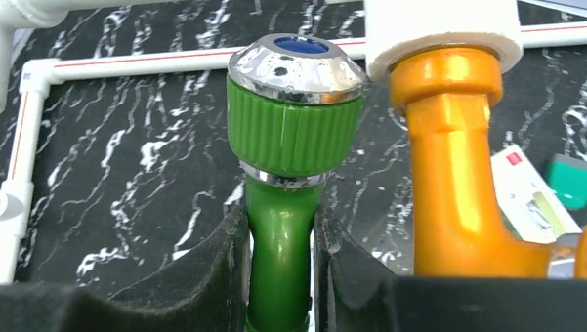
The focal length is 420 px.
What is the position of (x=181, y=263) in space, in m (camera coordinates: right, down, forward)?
(-0.024, 0.021, 0.093)

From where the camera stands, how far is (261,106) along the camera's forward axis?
0.357 feet

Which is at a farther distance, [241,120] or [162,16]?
[162,16]

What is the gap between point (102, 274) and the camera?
499 millimetres

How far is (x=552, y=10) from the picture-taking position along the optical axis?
0.507 metres

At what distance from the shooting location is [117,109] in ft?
1.822

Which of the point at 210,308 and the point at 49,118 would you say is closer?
the point at 210,308

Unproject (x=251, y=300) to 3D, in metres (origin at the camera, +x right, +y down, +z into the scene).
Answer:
(-0.013, 0.041, 0.129)

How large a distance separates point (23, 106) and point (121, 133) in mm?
135

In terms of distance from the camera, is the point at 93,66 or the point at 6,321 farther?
the point at 93,66

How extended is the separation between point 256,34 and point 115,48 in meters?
0.196

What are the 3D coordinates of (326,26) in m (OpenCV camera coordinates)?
(0.043, -0.180, 0.545)

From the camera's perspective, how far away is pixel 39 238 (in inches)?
20.58

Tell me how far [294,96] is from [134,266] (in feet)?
1.482

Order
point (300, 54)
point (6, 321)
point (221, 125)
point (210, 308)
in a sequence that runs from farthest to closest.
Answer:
point (221, 125) → point (300, 54) → point (210, 308) → point (6, 321)

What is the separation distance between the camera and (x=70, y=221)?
0.523 m

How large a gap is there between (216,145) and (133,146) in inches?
4.27

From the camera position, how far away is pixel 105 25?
59.5cm

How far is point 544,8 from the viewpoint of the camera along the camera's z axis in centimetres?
50.9

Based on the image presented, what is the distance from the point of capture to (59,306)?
34mm

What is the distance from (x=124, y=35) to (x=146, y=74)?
7.3 centimetres

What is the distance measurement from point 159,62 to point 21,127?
19.4 centimetres

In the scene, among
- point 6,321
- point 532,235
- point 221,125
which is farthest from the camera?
point 221,125
